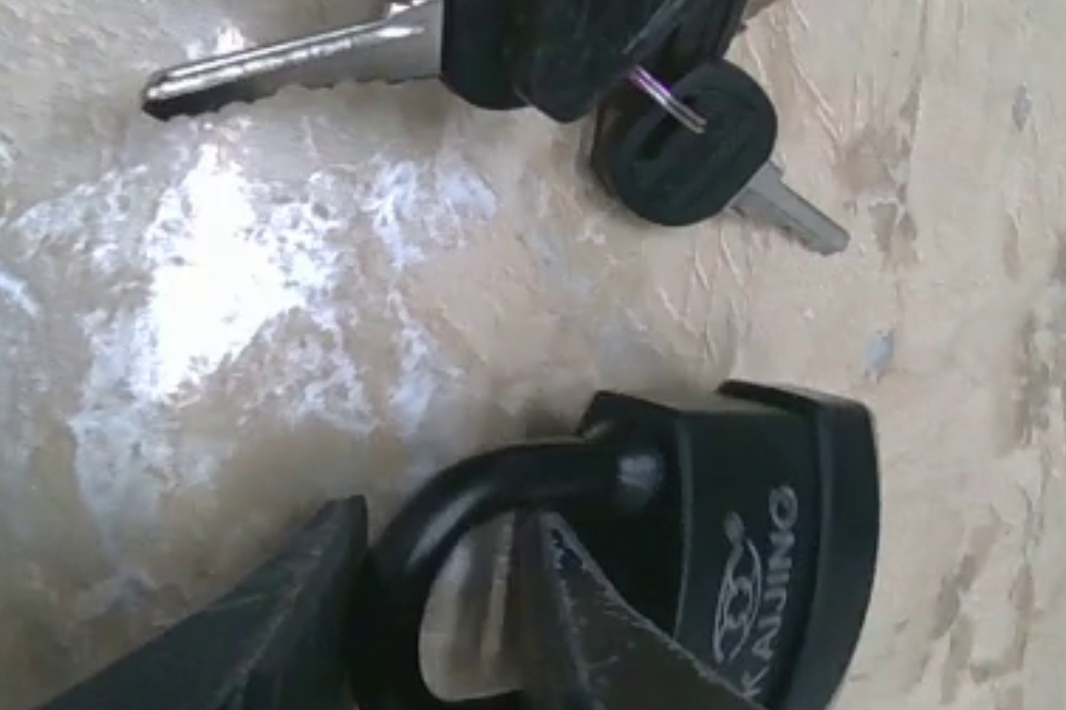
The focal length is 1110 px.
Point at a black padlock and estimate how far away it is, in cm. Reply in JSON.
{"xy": [728, 513], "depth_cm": 15.0}
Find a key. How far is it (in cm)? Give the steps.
Pixel: (671, 173)
Edges: (716, 214), (741, 72)
Apparent span = √((741 - 716)² + (214 - 72)²) = 144 px
Physical span ≈ 2.2 cm
Depth = focal length · physical span / apparent span = 1110 · 2.2 / 144 = 17.0 cm
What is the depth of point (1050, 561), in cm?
25.4
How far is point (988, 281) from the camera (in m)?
0.234
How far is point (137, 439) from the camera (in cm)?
13.6
